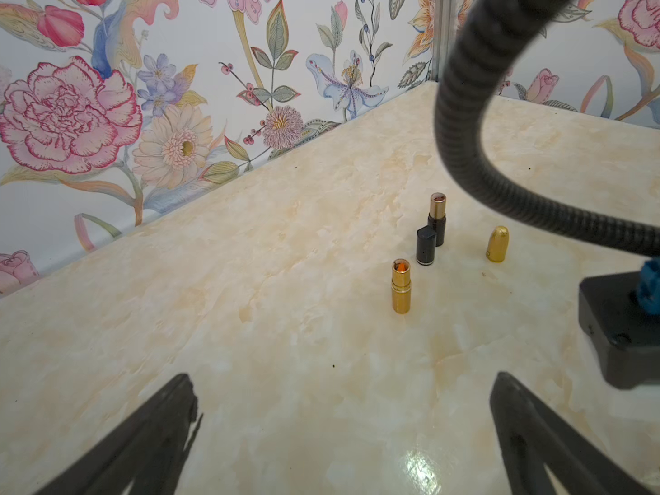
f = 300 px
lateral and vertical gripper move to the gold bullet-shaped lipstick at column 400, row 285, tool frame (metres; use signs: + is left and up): [-0.053, -0.094]
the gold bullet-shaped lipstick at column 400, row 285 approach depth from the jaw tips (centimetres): 16.7
